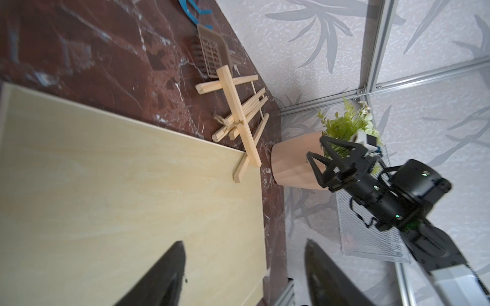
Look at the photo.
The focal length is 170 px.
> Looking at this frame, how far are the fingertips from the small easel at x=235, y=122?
About 31.4 cm.
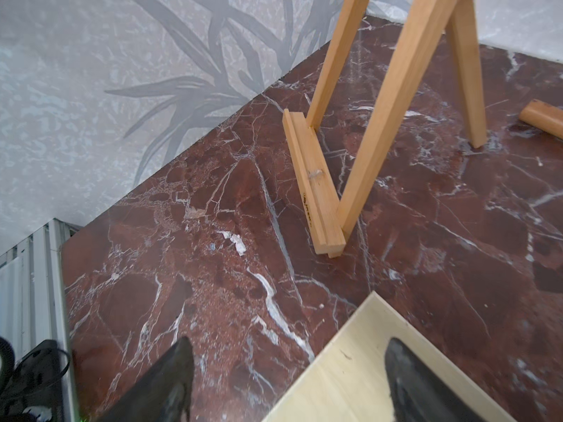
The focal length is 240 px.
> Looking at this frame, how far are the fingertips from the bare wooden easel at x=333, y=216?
About 15.4 cm.
